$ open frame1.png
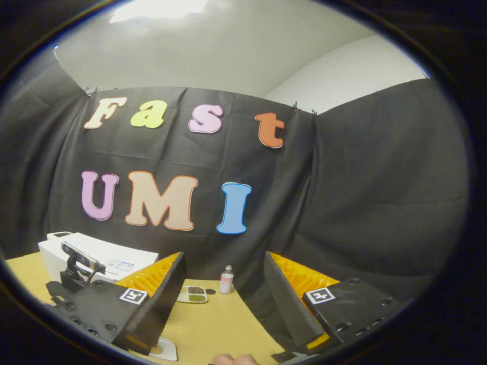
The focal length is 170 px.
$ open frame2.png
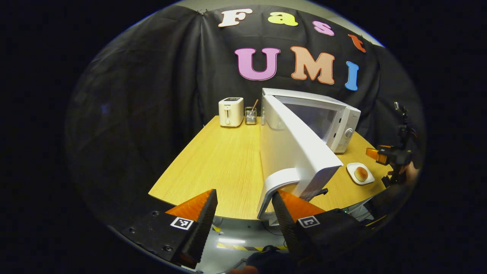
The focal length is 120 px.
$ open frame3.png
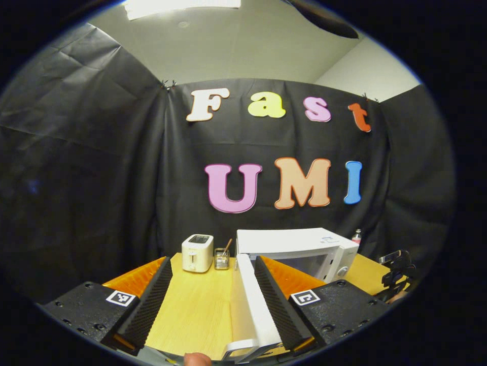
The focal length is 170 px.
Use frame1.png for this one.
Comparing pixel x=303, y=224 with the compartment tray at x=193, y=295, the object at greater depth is pixel x=303, y=224.
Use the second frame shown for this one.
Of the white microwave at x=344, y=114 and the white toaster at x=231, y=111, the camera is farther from the white toaster.
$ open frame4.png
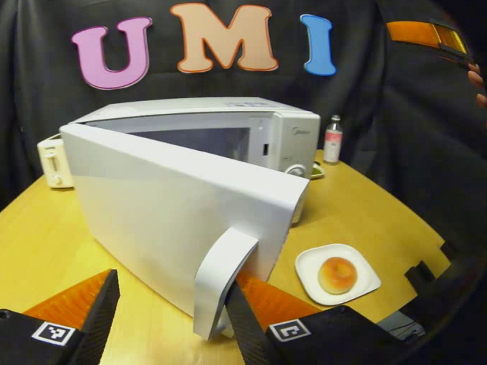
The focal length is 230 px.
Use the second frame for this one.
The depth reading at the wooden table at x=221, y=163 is 40.6cm.
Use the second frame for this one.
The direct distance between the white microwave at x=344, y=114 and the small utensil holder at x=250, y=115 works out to 50.8cm.
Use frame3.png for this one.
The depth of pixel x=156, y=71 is 98.7cm.
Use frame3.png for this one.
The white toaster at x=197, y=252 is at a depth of 58.1cm.
